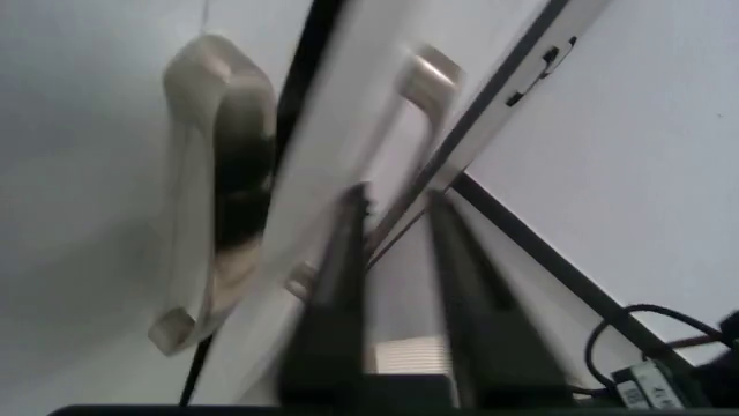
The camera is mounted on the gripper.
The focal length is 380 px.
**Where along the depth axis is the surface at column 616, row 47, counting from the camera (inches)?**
About 30.2 inches.

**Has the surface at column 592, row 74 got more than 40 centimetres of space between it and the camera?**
Yes.

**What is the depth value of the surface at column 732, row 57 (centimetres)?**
About 69.8 centimetres.

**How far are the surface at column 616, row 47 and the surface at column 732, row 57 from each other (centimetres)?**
About 19.1 centimetres.

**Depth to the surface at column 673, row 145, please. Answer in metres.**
About 0.801 metres.

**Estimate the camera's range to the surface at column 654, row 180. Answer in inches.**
About 33.4 inches.

